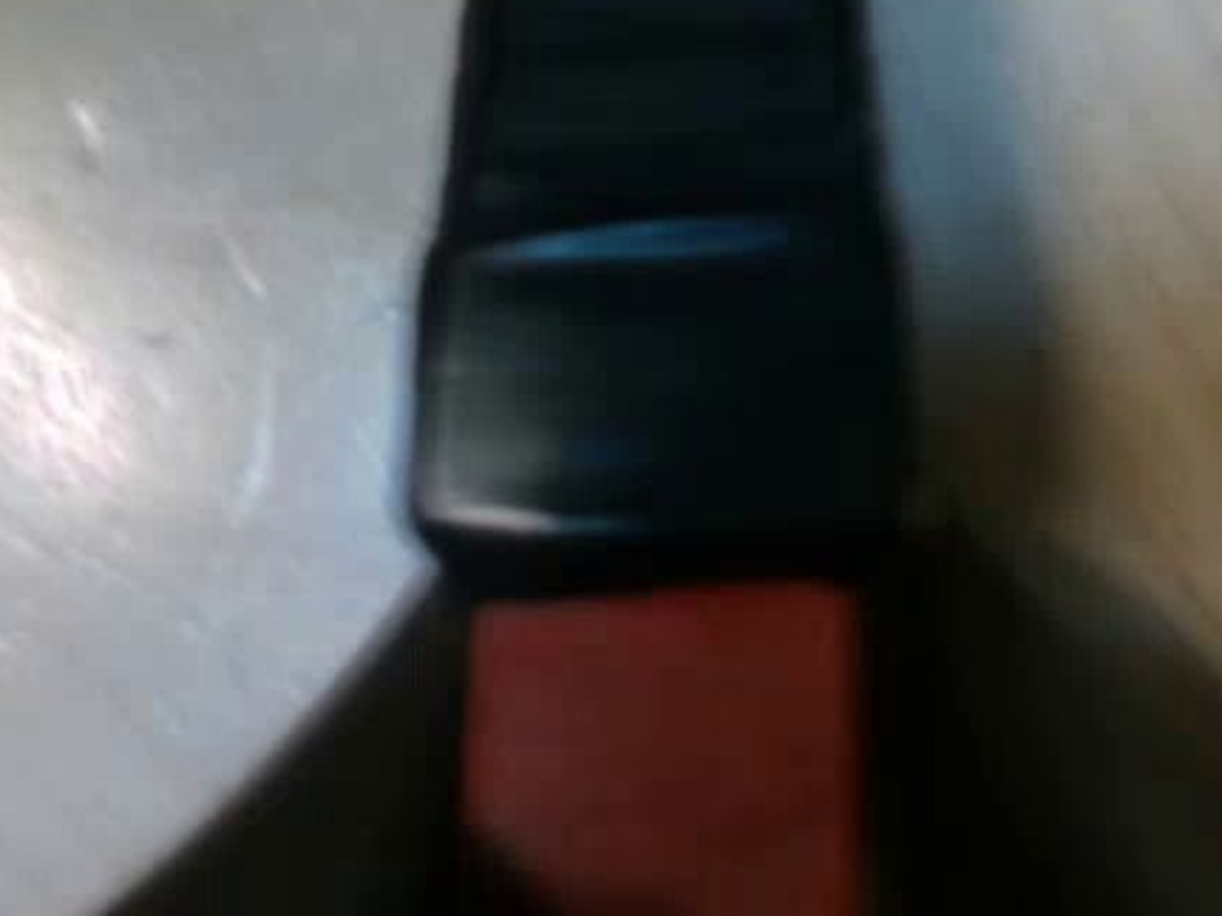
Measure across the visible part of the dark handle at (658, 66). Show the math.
Physical span ~ 2.2 cm
Endpoints: (460, 66), (860, 66)
Span in the image = 860 - 460 = 400 px
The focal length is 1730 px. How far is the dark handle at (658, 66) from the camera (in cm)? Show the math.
Depth = focal length * physical span / span in the image = 1730 * 2.2 / 400 = 9.5 cm
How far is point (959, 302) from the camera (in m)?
0.129
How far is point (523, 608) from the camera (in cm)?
8.8
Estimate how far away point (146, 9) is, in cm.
13.1
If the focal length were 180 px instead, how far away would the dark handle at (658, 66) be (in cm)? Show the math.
Depth = focal length * physical span / span in the image = 180 * 2.2 / 400 = 1.0 cm
